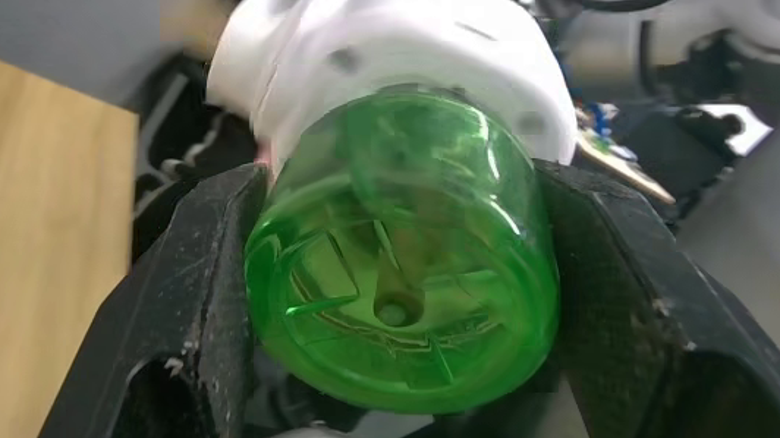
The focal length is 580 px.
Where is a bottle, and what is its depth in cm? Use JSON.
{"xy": [403, 246], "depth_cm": 7.7}
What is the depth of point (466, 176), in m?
0.077
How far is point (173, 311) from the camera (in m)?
0.062
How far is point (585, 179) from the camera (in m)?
0.085
